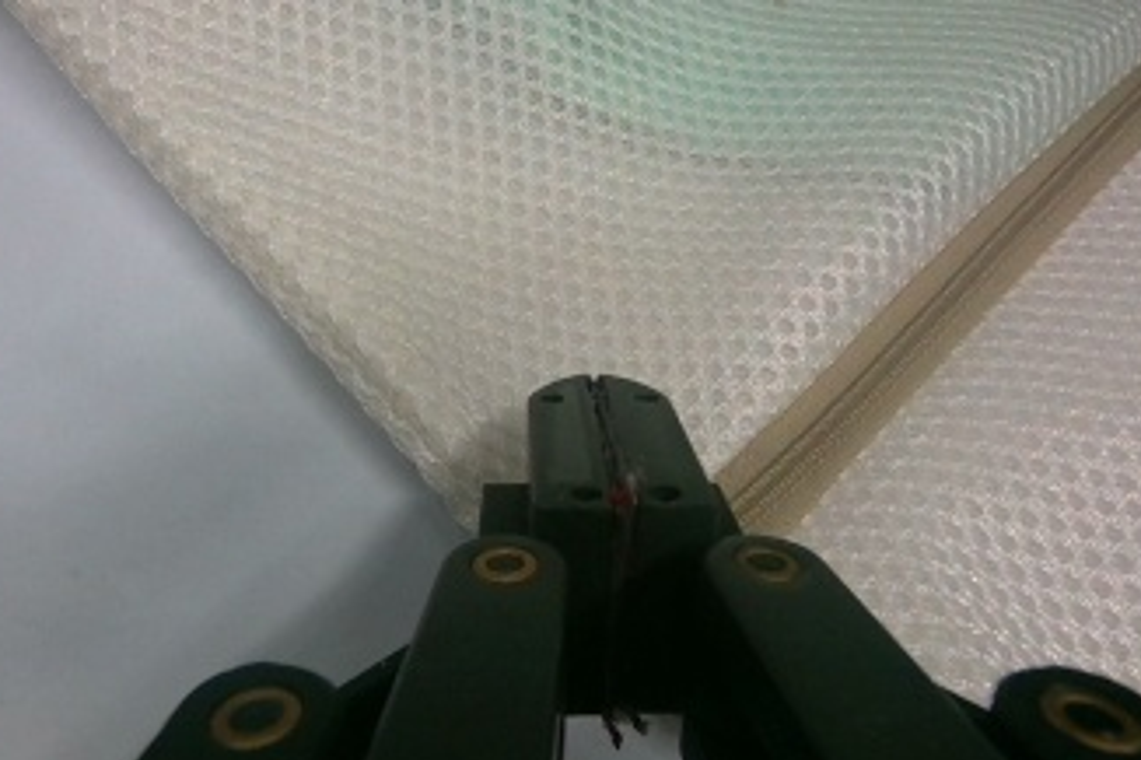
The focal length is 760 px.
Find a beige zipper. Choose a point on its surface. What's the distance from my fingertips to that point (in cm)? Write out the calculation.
Where the fingertips would meet: pixel (586, 471), depth ≈ 11.4 cm
Beige zipper: pixel (775, 481), depth ≈ 10.4 cm
Ahead = object depth − fingertip depth = 10.4 − 11.4 = -1.0 cm
Right of the fingertips ≈ 2.5 cm
Down from the fingertips ≈ 0.1 cm
Distance = √(ahead² + right² + down²) = √((-1.0)² + 2.5² + 0.1²) = 2.7 cm
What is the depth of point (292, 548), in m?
0.105
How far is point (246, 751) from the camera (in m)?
0.054
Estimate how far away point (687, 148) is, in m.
0.141
